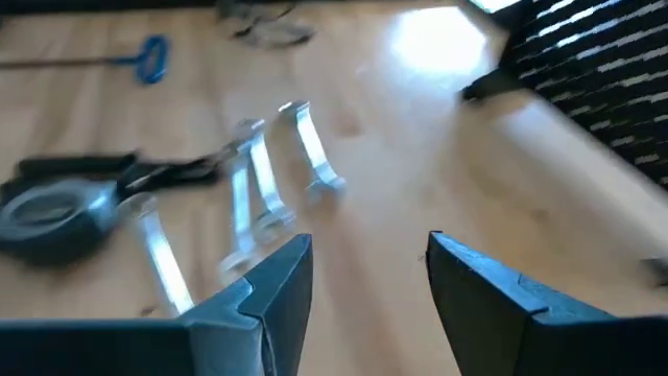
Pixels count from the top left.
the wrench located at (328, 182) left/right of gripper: left
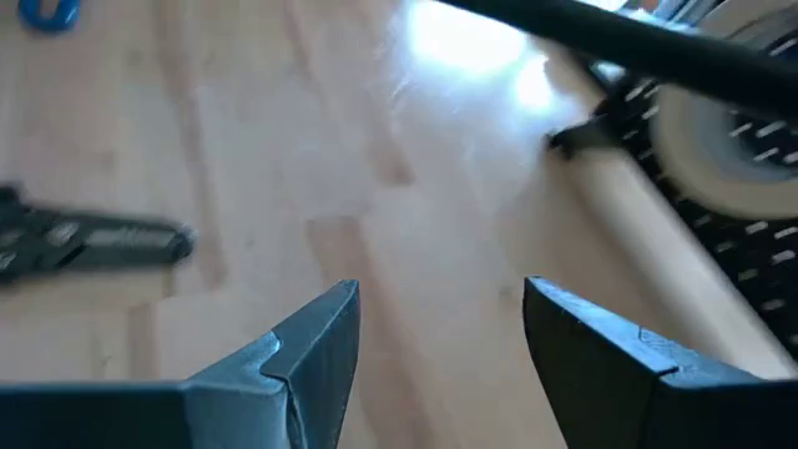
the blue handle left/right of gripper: left
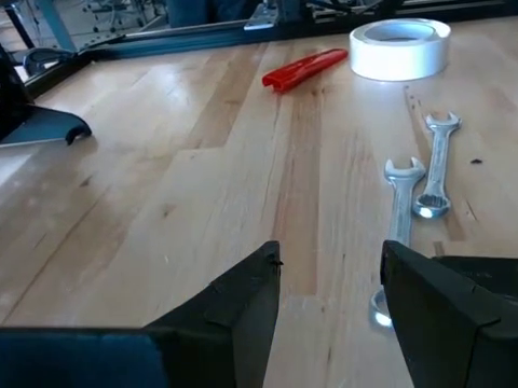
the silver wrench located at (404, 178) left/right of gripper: right
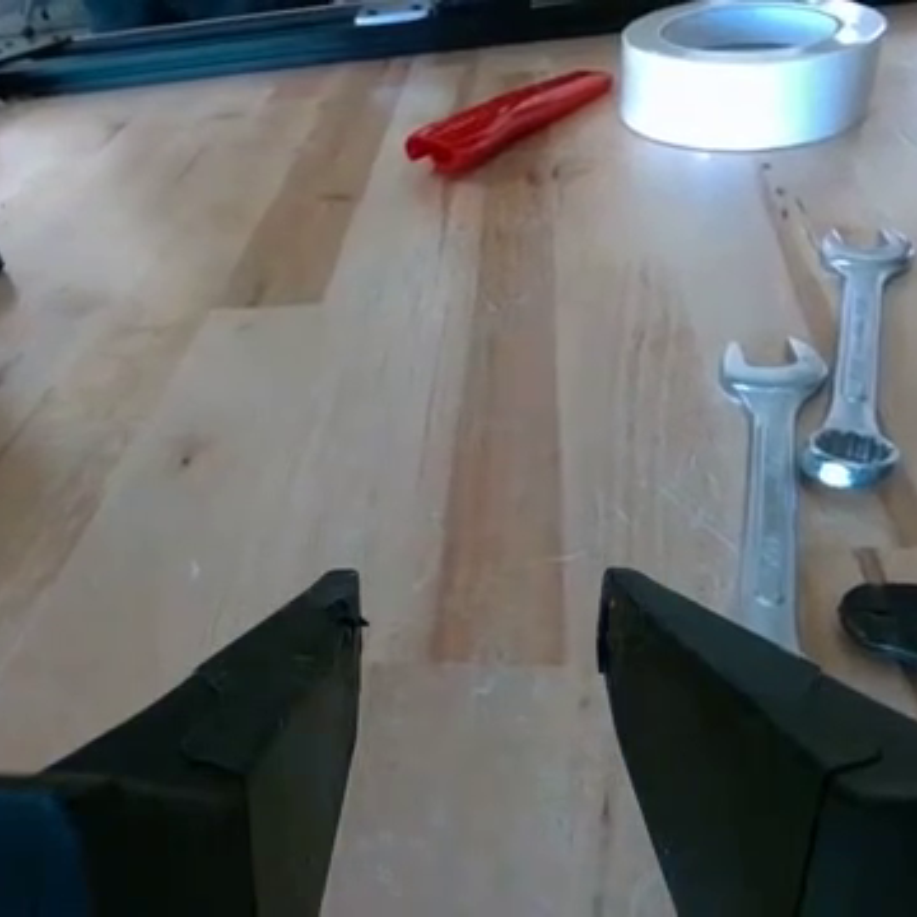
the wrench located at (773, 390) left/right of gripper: right
